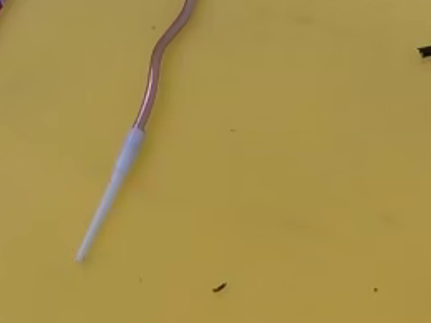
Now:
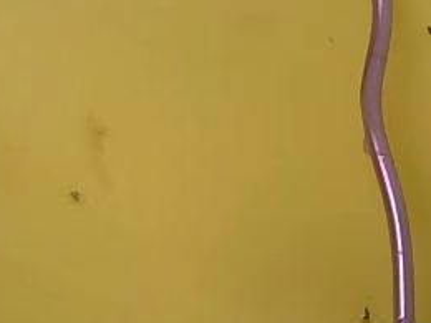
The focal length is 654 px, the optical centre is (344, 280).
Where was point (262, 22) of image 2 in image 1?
[97, 259]
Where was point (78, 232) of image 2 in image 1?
out of view
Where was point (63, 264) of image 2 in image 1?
out of view
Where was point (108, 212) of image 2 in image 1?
out of view
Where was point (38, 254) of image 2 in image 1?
out of view
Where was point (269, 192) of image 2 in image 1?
out of view
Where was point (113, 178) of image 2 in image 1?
out of view
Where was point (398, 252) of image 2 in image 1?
out of view
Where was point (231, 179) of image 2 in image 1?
out of view
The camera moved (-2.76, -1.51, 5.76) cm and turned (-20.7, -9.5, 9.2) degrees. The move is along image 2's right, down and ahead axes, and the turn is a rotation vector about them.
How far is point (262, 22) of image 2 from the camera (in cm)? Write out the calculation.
In image 1: (97, 259)
Lens distortion: small
Corrected for the turn = (97, 259) rotated by (20.7, 9.5, -9.2) degrees = (183, 50)
Parallax in x = 183 - 262 = -79 px
Pixels from centre = 183 - 344 = -161 px
Depth = (focal length * move right - pixels from centre * move ahead) / parallax = (654 * (-2.76) - (-161) * 5.76) / (-79) = (-1805.04 - (-927.36)) / (-79) = -877.68 / (-79) = 11.1 cm
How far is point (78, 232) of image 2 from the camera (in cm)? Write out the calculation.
In image 1: out of view, so can't triangulate
Depth by eye ~ 11.1 cm
